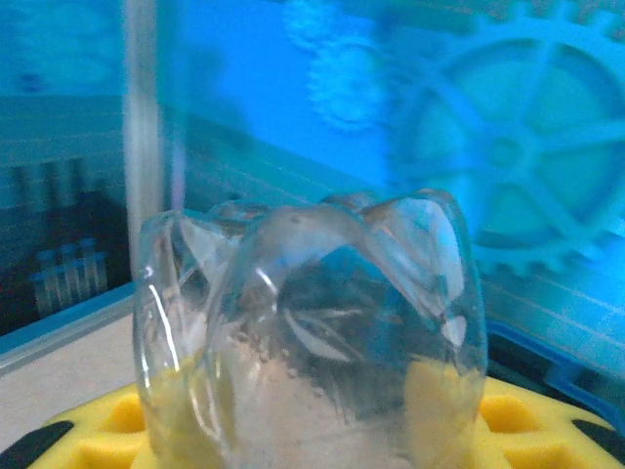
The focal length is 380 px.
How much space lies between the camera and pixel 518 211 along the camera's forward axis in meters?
0.429

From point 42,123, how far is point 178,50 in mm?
246

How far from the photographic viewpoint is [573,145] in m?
0.382

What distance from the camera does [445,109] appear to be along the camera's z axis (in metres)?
0.441

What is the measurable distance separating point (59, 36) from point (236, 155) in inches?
12.11

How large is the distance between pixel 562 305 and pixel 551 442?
1.469ft

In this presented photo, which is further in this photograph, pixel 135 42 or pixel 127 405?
pixel 135 42

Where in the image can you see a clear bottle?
(312, 323)

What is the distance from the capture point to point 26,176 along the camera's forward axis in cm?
60.7

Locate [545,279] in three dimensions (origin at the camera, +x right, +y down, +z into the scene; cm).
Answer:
(26.3, 4.7, 43.2)

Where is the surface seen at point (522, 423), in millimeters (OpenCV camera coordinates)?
(38, 34, 69)

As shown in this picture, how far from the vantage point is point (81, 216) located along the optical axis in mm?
710

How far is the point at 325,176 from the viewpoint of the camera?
558mm

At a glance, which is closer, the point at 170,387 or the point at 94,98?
the point at 170,387

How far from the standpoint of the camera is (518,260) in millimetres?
443

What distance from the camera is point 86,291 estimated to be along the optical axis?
31.03 inches

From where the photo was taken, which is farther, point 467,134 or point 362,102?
point 362,102

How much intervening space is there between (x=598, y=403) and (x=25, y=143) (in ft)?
2.794
